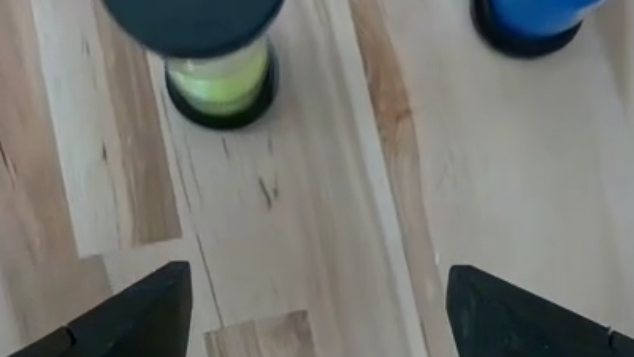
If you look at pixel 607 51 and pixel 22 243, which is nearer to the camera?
pixel 22 243

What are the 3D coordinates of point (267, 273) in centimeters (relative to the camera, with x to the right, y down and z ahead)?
(-2.1, 3.9, 21.0)

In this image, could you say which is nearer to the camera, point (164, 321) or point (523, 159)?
point (164, 321)

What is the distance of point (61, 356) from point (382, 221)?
0.16 m

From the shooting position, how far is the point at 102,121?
0.21 metres

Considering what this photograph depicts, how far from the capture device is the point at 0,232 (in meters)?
0.20

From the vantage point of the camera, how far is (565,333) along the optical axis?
2.96 inches

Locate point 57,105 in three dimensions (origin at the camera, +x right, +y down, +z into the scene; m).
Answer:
(-0.109, -0.031, 0.208)

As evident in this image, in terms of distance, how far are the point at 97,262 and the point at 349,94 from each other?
12.6cm

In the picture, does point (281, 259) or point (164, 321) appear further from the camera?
point (281, 259)

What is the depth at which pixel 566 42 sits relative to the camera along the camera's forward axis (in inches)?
8.84

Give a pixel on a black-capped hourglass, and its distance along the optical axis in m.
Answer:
(194, 11), 0.116 m

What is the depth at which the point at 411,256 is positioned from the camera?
8.49 inches

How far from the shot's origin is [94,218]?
205 mm

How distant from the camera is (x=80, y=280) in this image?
0.20m

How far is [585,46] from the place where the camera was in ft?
0.76

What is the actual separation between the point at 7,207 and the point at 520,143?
216mm

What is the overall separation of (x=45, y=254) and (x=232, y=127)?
0.09 meters
